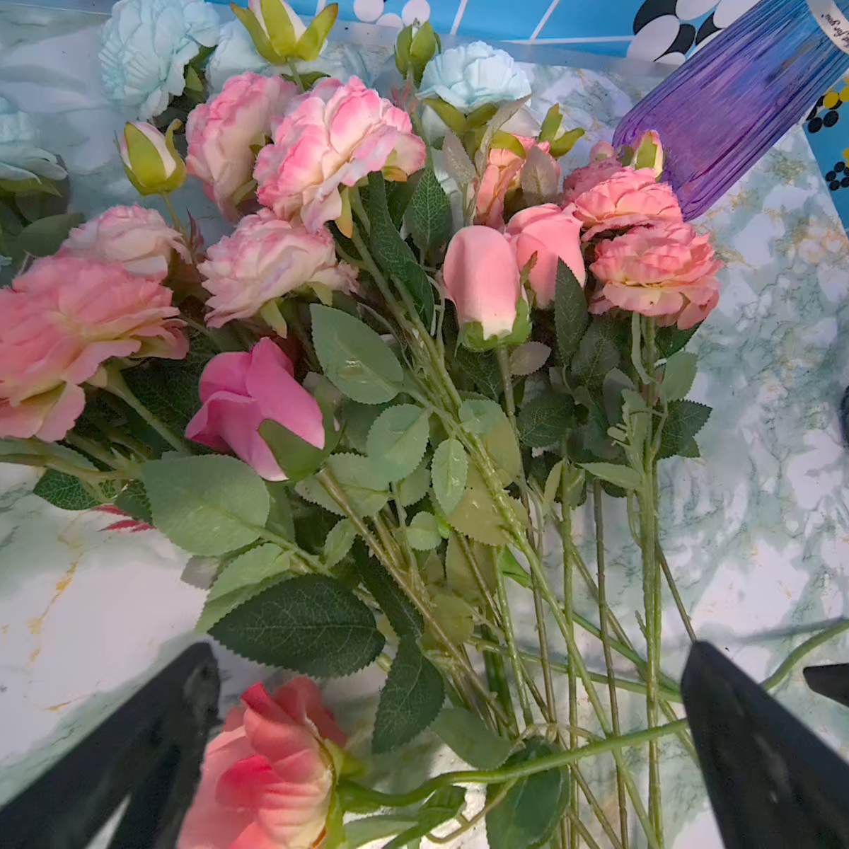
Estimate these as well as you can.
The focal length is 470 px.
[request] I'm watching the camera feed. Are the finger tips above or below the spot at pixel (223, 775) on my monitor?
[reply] above
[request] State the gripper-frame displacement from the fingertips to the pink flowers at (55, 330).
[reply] 0.137m to the left, 0.032m up, 0.098m forward
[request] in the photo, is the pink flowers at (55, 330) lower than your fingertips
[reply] no
